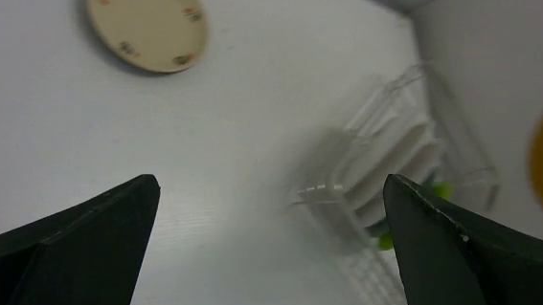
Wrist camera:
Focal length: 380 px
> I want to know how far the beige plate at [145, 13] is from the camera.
That's 0.457 m.
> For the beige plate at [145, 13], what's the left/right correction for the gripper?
For the beige plate at [145, 13]: 0.164 m to the left.
